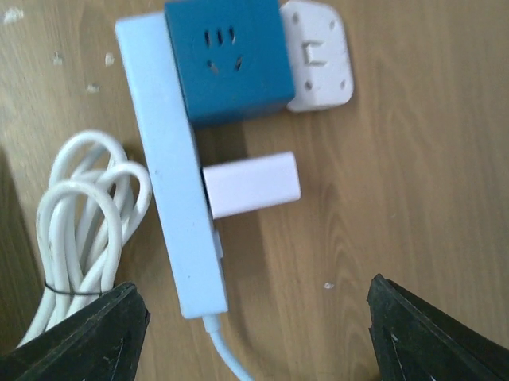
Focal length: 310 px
[request] Can you see if the white adapter near (316,45) is left of the fingertips? Write 1 for yes and 0 for no.
[reply] 0
[request] Teleop check — nudging the hand 30 cm forward, would it still be short of the white adapter near (316,45)? Write 1 for yes and 0 for no.
[reply] 0
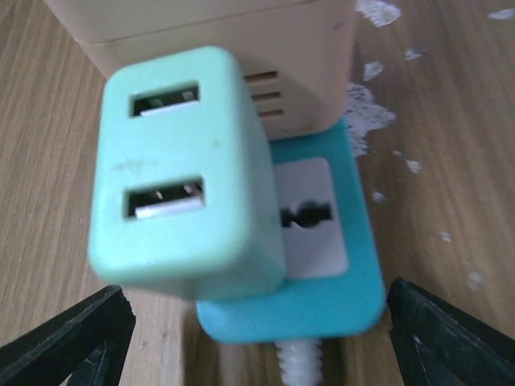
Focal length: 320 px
[request] Can you see if the white power strip near (315,248) is left of the fingertips? Write 1 for yes and 0 for no.
[reply] 0
